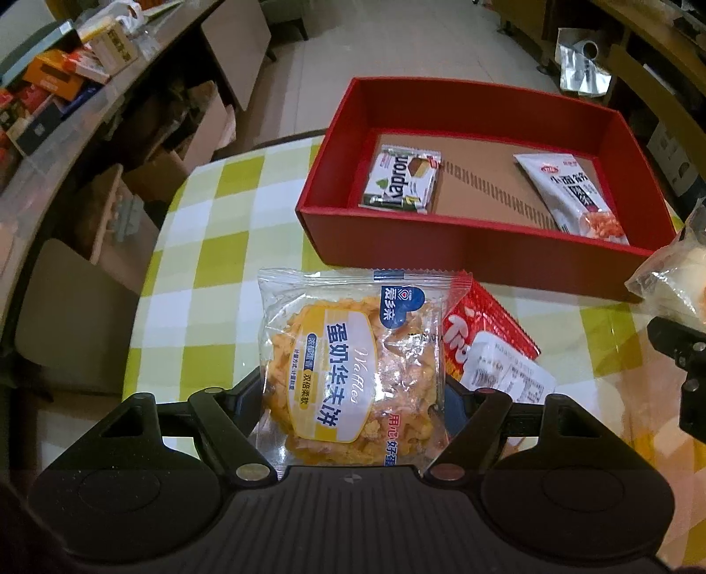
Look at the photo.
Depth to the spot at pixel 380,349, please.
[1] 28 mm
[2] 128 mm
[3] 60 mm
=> [2]
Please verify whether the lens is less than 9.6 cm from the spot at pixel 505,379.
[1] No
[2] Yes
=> [1]
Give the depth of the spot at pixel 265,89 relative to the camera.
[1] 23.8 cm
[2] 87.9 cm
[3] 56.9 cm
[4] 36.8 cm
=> [2]
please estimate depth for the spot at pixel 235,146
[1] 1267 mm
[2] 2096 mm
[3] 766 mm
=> [3]
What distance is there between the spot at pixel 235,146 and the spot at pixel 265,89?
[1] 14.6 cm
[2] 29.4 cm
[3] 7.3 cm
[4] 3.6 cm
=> [2]
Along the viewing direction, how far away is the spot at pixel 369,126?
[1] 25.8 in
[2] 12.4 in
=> [2]
